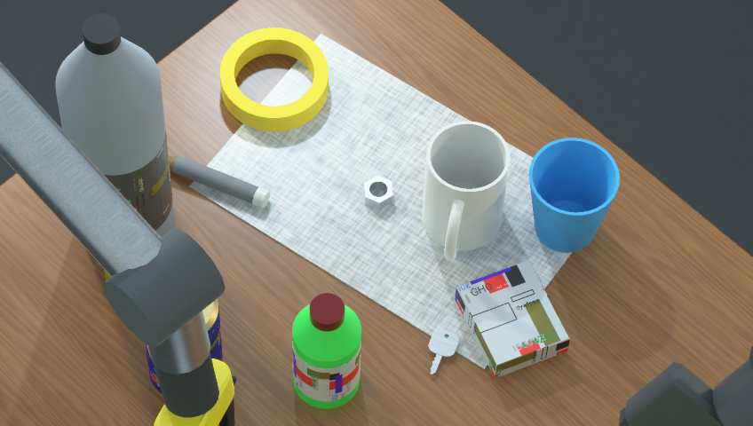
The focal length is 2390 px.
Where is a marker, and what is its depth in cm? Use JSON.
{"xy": [219, 180], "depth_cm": 220.8}
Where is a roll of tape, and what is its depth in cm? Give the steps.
Pixel: (270, 45)
Edges: (220, 79), (328, 79)
Size in the image = 328 - 220 = 108 px
True size ≈ 10.1 cm
Depth = focal length × true size / size in the image = 2390 × 10.1 / 108 = 223.5 cm
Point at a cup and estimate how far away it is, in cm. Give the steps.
Pixel: (571, 192)
Edges: (541, 241), (591, 142)
Size in the image = √((591 - 541)² + (241 - 142)²) = 111 px
True size ≈ 10.4 cm
Depth = focal length × true size / size in the image = 2390 × 10.4 / 111 = 223.9 cm
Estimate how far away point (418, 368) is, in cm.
213.4
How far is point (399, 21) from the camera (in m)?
2.325
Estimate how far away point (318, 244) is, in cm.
219.4
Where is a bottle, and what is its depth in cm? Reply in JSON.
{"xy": [119, 117], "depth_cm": 197.9}
